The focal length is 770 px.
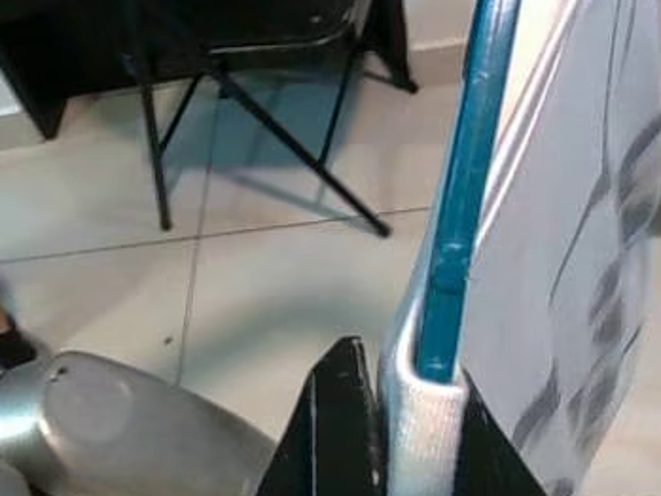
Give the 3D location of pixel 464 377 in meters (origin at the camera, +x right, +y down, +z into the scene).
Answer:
(0.014, 0.014, 0.081)

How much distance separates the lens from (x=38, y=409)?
38.9 centimetres

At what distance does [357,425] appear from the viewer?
8.0cm

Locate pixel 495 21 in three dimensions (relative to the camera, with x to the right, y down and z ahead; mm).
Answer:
(20, -27, 92)

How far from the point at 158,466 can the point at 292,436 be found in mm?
366

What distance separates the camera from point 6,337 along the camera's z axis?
1.11 m

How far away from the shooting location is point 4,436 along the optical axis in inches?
15.27

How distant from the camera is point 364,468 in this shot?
0.07 m

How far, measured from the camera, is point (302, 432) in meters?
0.08

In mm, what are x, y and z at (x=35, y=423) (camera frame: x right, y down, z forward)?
(-150, 89, 385)

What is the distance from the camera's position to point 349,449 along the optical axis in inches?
3.05

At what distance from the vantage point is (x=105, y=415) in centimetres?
40.8

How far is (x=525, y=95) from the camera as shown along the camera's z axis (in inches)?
3.46
